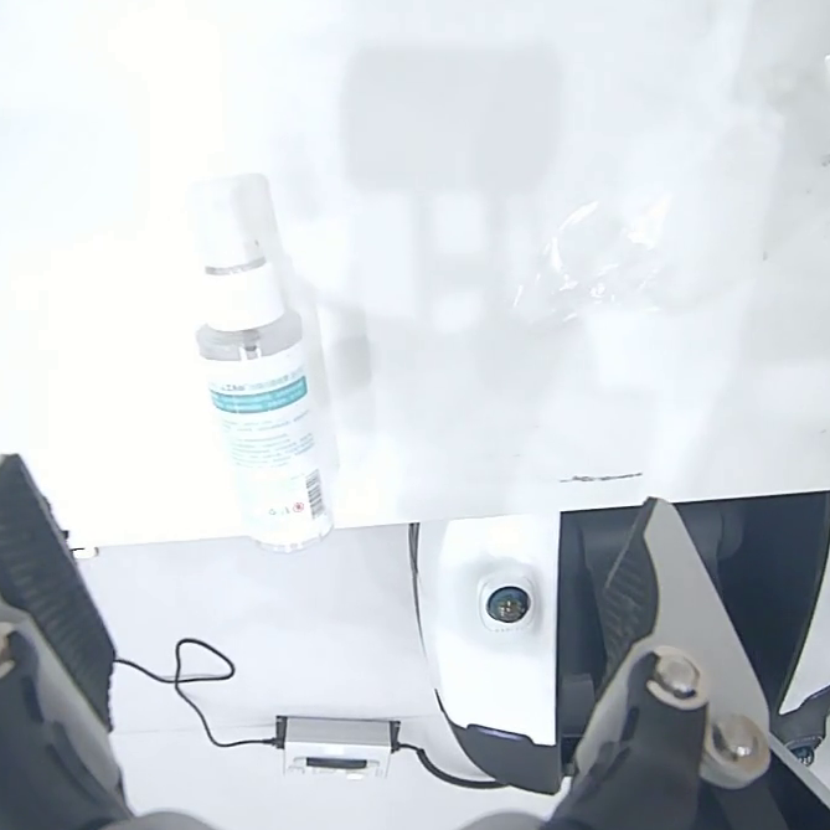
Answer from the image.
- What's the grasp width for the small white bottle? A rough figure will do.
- around 3 cm
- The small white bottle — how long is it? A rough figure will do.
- around 14 cm
